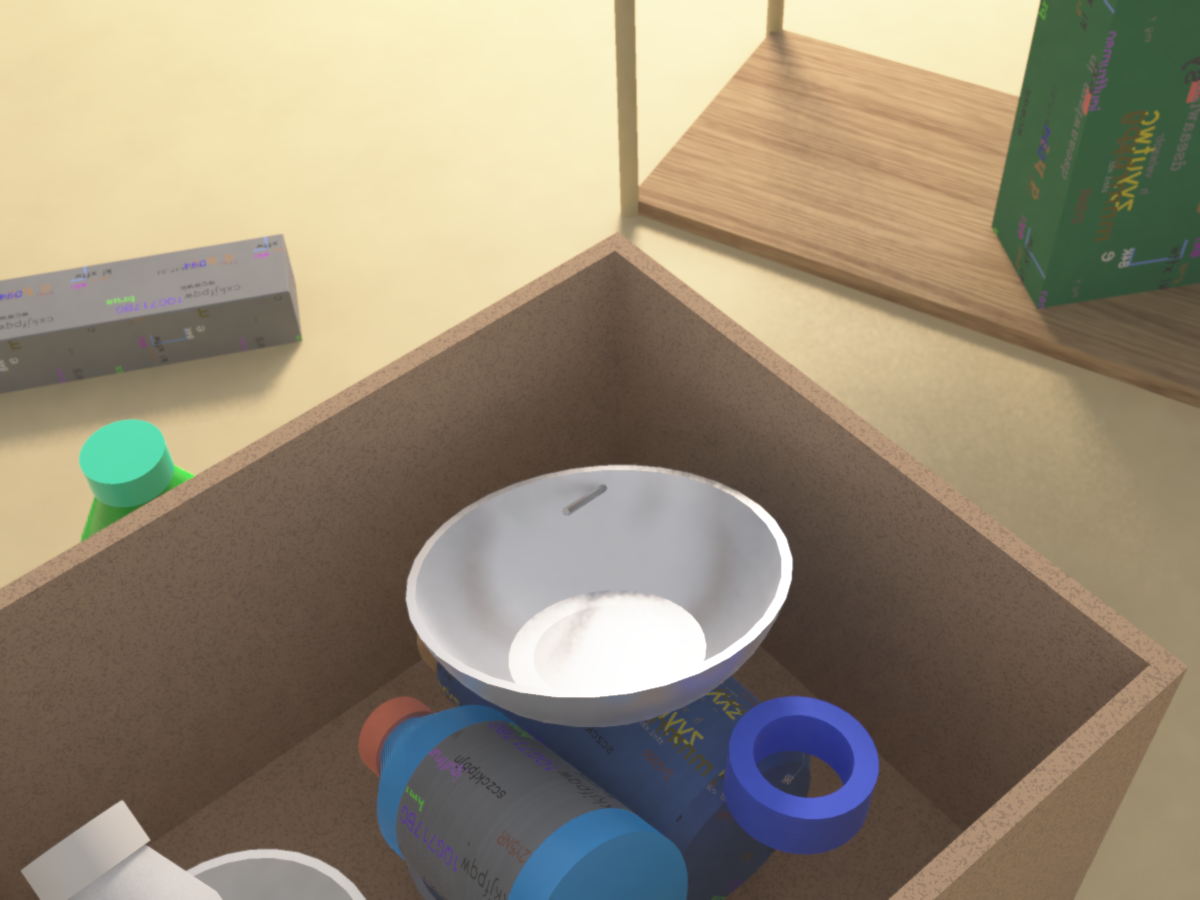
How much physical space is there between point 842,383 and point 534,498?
0.258 meters

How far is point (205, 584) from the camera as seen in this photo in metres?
0.519

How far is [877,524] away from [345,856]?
0.815 ft

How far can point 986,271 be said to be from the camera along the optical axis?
77.9 centimetres

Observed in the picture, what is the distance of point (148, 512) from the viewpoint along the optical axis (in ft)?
1.592

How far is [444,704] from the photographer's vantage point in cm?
62.7

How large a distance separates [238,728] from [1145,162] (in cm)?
48.2

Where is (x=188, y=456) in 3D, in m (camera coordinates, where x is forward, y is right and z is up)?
(0.728, -0.203, -0.003)

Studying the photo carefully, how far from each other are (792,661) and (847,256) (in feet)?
0.854

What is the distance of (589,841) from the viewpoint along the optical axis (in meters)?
0.432

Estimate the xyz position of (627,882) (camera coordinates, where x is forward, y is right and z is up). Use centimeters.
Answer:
(44.1, 0.8, -12.9)

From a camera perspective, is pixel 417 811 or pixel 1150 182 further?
pixel 1150 182

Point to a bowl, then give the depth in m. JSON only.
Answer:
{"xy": [600, 593], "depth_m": 0.535}

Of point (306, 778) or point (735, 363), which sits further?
point (306, 778)

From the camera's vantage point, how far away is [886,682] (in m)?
0.568

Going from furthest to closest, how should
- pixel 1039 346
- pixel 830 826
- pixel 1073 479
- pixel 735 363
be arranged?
pixel 1039 346 → pixel 1073 479 → pixel 735 363 → pixel 830 826

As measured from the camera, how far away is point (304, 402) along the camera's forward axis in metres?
0.749

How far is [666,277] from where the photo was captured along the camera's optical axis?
0.551m
